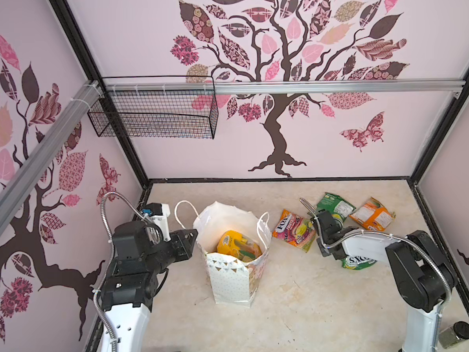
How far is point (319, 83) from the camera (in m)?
0.96
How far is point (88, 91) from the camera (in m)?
0.84
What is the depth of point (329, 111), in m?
1.05
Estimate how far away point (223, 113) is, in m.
1.04
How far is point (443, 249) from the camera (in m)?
1.07
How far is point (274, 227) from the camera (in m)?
1.05
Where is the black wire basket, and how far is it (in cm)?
(188, 104), 95.6 cm
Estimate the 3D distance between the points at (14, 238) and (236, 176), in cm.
79.6
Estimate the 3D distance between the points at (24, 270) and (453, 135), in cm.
137.6
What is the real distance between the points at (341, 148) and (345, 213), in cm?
27.7
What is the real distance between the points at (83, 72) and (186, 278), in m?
0.71
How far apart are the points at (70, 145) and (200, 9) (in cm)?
52.1
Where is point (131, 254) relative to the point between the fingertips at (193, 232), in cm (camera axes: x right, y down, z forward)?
-5.8, 2.2, -21.4
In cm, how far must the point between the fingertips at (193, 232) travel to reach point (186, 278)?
27.1
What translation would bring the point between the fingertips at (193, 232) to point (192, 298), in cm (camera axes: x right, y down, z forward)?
-4.4, 22.3, 15.6
